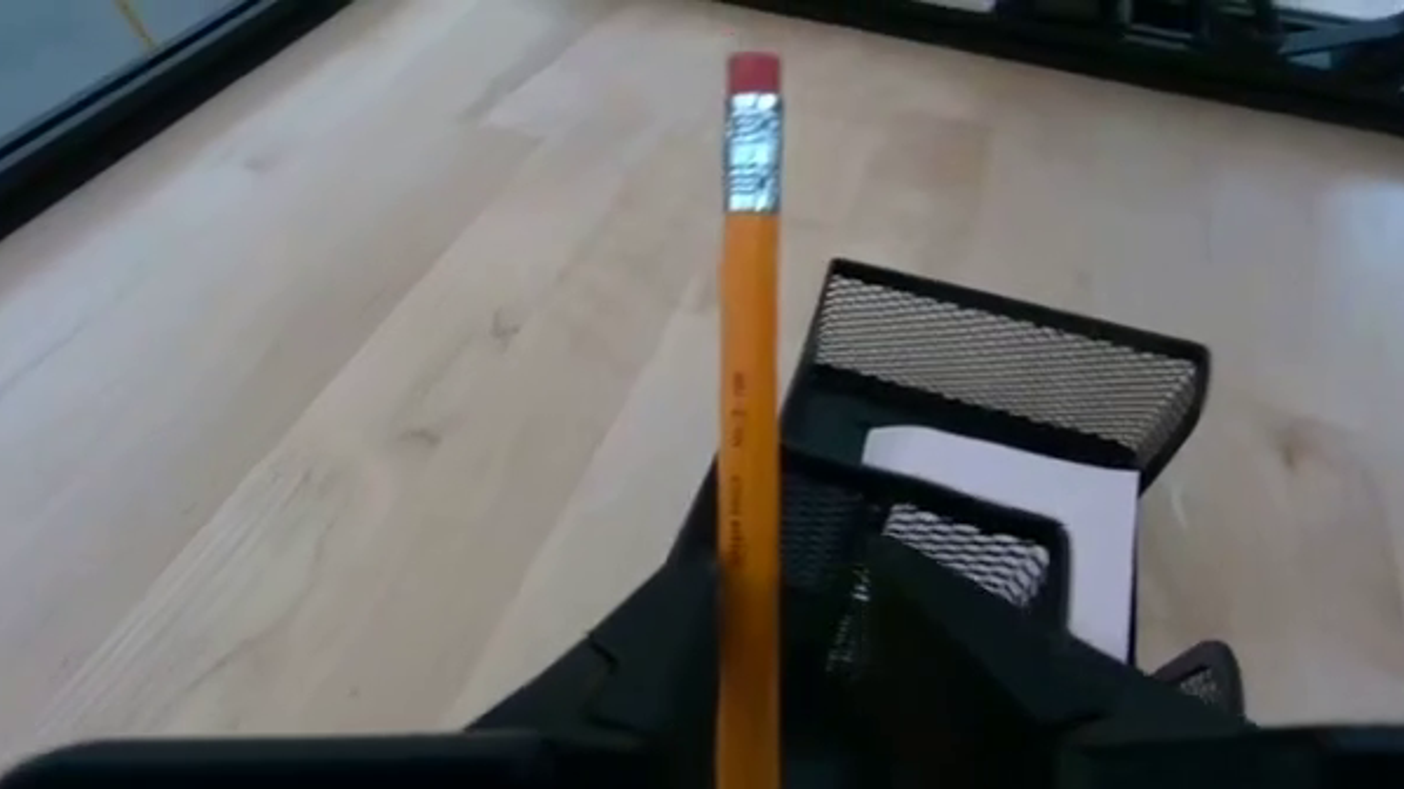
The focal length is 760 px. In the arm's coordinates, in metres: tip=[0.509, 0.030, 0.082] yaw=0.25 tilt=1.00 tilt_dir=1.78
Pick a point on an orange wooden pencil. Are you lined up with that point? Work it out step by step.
Orange wooden pencil: at (752, 400)
Where the gripper would land if lowered straight down: (787, 563)
Offset right in the image ≈ -0.007 m
Offset up in the image ≈ 0.010 m
Image right, in the arm's axes = (cos(yaw), sin(yaw)) = (cos(0.25), sin(0.25)) = (0.969, 0.247)
Image up, in the arm's axes = (-sin(yaw), cos(yaw)) = (-0.247, 0.969)
Move = offset right * image right + offset up * image up = -0.007 * (0.969, 0.247) + 0.010 * (-0.247, 0.969) = (-0.009, 0.008) m
Target = tip + move = (0.509, 0.030) + (-0.009, 0.008) = (0.500, 0.038) m
Distance to move = sqrt((-0.009)^2 + 0.008^2) = 0.012 m
Lined up (within 0.02 m)? 0.012 < 0.02, so yes
